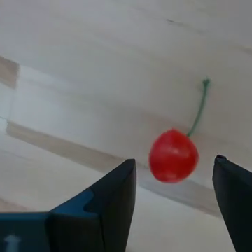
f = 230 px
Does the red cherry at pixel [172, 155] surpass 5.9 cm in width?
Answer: No.
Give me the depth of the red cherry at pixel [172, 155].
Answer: About 10.7 cm.
